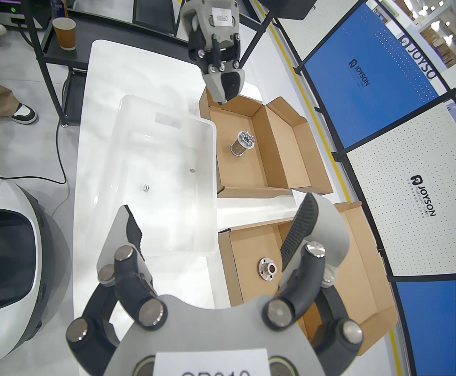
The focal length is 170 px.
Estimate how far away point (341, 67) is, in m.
2.067
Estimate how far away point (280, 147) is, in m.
0.601
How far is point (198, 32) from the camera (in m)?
0.204
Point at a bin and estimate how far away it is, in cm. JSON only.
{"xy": [160, 221], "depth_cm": 35.9}
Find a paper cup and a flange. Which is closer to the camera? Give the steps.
Paper cup: at (63, 32), depth ≈ 57.0 cm
Flange: at (267, 269), depth ≈ 42.0 cm
Comparison: 42.0 < 57.0
Closer: flange
